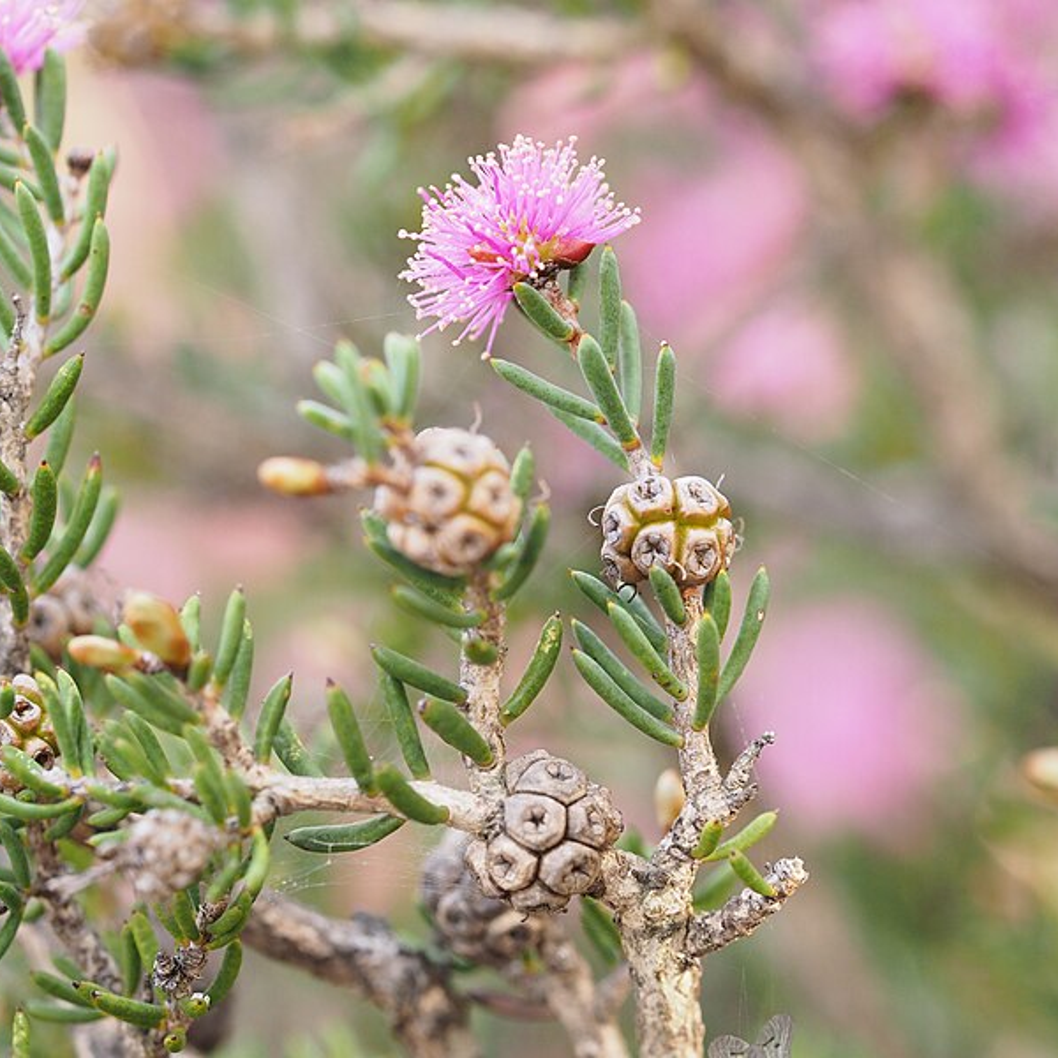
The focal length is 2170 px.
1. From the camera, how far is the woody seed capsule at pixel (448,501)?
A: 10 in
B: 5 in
B
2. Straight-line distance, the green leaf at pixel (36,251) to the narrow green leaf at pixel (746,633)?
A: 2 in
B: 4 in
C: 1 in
A
